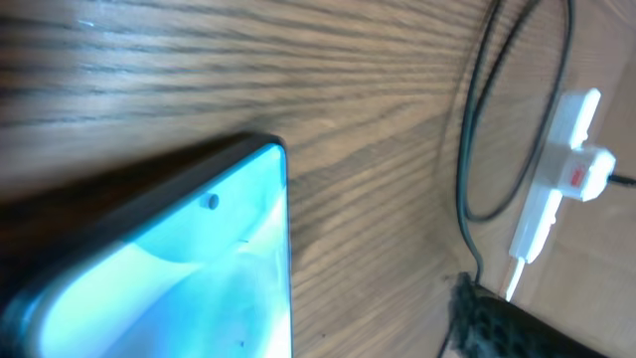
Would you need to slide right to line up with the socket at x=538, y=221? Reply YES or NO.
YES

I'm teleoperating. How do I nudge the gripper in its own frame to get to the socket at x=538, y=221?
258 mm right, 137 mm down, 246 mm forward

